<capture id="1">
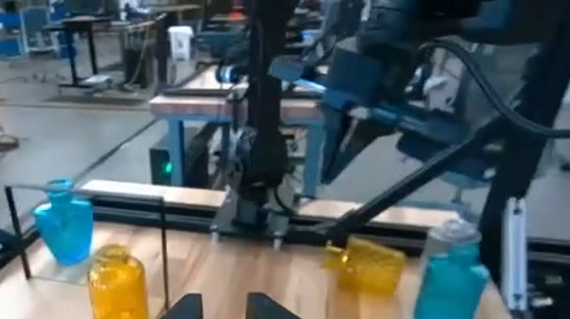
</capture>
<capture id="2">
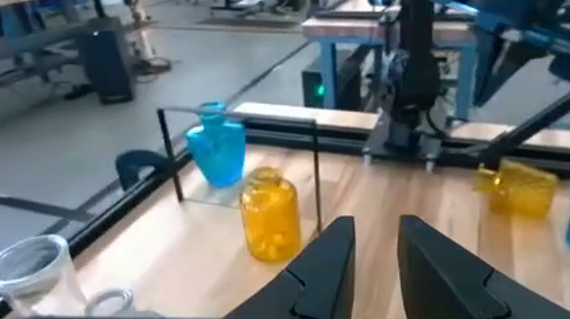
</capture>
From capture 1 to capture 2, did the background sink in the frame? No
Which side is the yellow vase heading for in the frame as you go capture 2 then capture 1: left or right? Left
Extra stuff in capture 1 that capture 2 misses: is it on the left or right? Right
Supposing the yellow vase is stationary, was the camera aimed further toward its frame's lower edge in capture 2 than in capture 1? Yes
